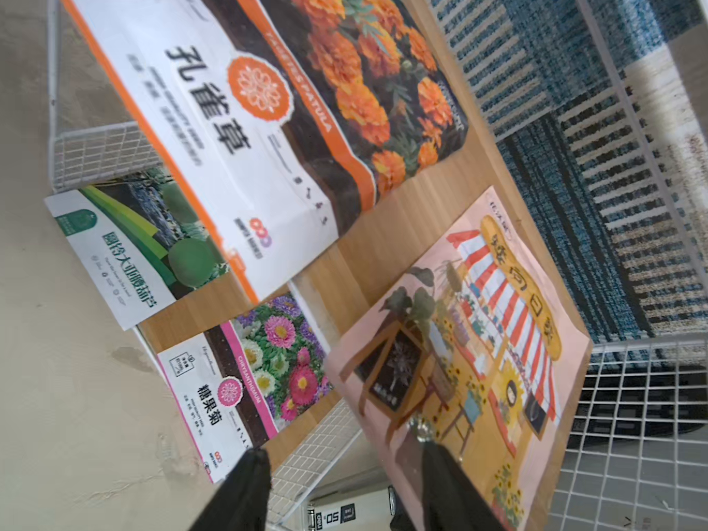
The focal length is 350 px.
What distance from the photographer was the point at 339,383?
0.112 metres

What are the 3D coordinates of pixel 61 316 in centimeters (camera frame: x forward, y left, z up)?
(26.9, 23.0, -3.8)

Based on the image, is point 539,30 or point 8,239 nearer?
point 8,239

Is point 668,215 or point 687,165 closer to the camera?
point 687,165

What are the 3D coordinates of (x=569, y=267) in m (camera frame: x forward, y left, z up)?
(0.425, -0.258, -0.003)

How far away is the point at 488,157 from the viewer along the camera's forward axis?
0.233 metres

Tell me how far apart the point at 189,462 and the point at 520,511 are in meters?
0.269

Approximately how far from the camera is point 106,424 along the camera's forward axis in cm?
27.1

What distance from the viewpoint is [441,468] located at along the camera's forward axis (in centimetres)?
8.3

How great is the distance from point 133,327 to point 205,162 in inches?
10.11

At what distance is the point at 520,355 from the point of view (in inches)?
7.19

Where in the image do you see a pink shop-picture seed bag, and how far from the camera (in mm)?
(475, 338), 162 mm

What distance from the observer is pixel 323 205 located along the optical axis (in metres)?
0.124

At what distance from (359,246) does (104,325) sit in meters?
0.262

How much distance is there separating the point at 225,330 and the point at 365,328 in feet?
0.822

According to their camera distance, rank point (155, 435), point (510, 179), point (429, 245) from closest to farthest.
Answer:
1. point (429, 245)
2. point (510, 179)
3. point (155, 435)

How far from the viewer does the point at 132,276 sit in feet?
0.967

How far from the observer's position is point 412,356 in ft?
0.436
